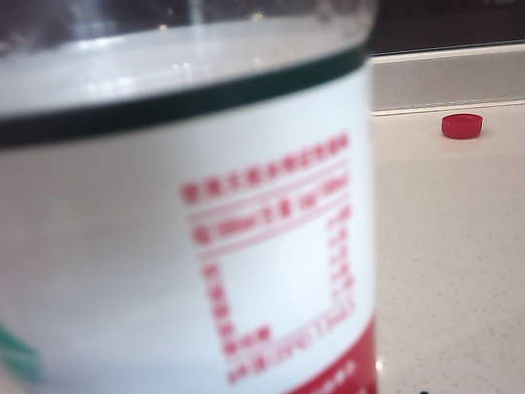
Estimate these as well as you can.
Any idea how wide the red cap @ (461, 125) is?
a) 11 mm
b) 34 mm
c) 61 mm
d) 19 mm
b

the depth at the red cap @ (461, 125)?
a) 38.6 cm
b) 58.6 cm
a

